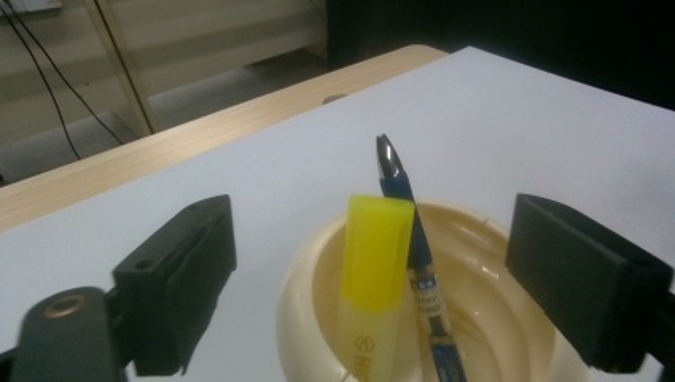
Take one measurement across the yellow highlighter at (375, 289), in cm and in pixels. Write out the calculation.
True span ≈ 2.3 cm
Opposite edges: (340, 285), (402, 292)
Span in the image = √((402 − 340)² + (292 − 285)²) = 62 px
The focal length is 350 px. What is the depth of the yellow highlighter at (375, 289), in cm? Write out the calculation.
Distance = focal length × true span / span in the image = 350 × 2.3 / 62 = 13.0 cm
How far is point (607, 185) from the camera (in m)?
0.299
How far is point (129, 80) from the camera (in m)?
1.237
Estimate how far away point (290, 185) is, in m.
0.299
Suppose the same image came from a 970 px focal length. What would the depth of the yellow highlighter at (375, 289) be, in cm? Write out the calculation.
Distance = focal length × true span / span in the image = 970 × 2.3 / 62 = 36.0 cm
